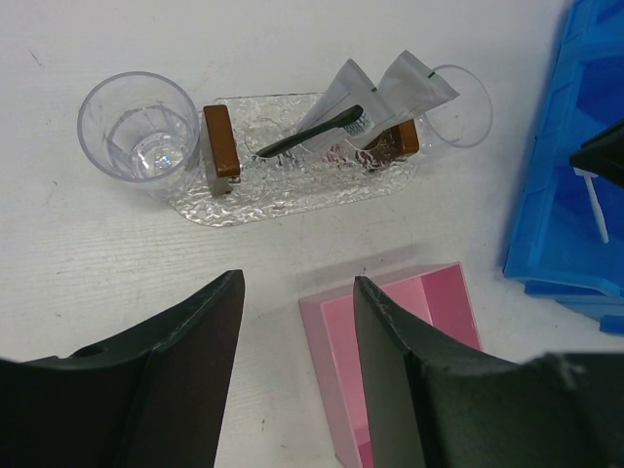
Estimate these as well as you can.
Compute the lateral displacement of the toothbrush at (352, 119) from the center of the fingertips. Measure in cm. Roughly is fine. Measured left/right from the fingertips, the toothbrush at (352, 119) sits 3 cm to the right.
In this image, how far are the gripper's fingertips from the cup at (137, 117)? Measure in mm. Straight-line range from the fingertips to the cup at (137, 117): 261 mm.
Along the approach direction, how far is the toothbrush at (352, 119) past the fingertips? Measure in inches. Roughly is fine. The toothbrush at (352, 119) lies ahead of the gripper tips, along the gripper axis, by 4 in.
